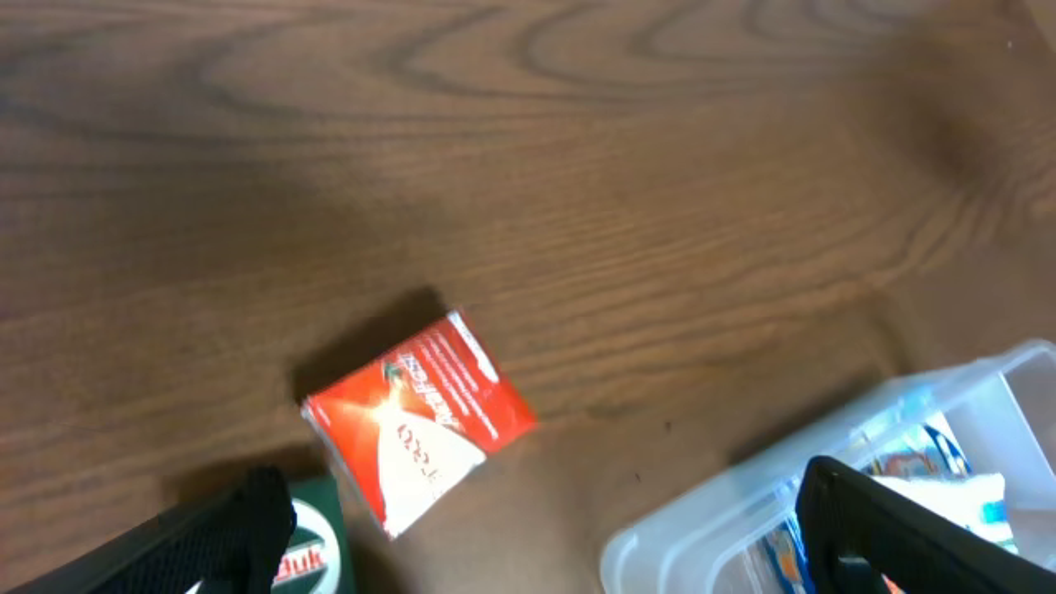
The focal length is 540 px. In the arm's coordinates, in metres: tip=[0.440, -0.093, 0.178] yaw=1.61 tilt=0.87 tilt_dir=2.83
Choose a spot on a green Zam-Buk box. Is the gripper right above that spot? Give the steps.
Green Zam-Buk box: pixel (317, 566)
Spot straight below the gripper: (395, 488)
Error right in the picture ~ -0.027 m
Error up in the picture ~ -0.030 m
Picture right, in the arm's axes = (cos(yaw), sin(yaw)) = (cos(1.61), sin(1.61)) = (-0.039, 0.999)
Picture up, in the arm's axes = (-sin(yaw), cos(yaw)) = (-0.999, -0.039)
Move = error right * picture right + error up * picture up = -0.027 * (-0.039, 0.999) + (-0.030) * (-0.999, -0.039) = (0.031, -0.026) m
Goal = tip + move = (0.440, -0.093) + (0.031, -0.026) = (0.471, -0.119) m
Distance to move = sqrt(0.031**2 + (-0.026)**2) = 0.040 m
Lined up (within 0.02 m)? 0.040 >= 0.02, so no
